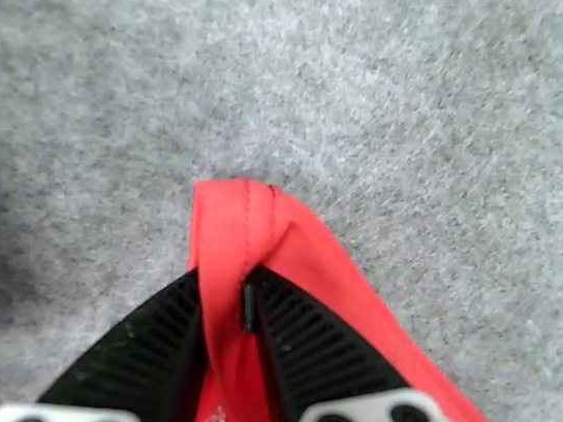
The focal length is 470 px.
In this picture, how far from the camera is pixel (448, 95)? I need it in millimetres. Its depth is about 123 millimetres.
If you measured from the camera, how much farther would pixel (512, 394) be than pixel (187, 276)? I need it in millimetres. I'd say 36 millimetres.
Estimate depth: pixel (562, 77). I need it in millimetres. Pixel (562, 77) sits about 127 millimetres away.
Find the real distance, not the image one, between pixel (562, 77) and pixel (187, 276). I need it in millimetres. It comes to 110 millimetres.
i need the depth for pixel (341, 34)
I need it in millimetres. The depth is 114 millimetres.
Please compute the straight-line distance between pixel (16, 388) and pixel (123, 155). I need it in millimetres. About 66 millimetres.
